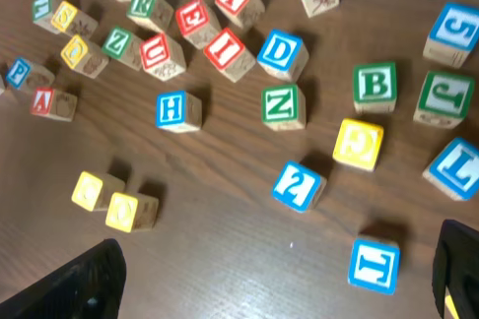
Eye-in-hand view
gripper-frame offset to the yellow block at (74, 51)? Reply in plain English. -> I'd say 8.3 inches left, 0.7 inches up and 10.8 inches forward.
Figure out the three-component gripper-frame offset to the green-lettered cube at (446, 88). Reply in plain English. -> To get to the green-lettered cube at (446, 88): 4.7 inches right, 0.5 inches up and 5.6 inches forward.
Quick one: is the yellow cube at (359, 140) leftward of the tool tip? Reply YES or NO. -> NO
Determine the axial distance between the fingertips and the yellow cube at (359, 140). Reply in plain English. -> About 5.4 inches along the axis.
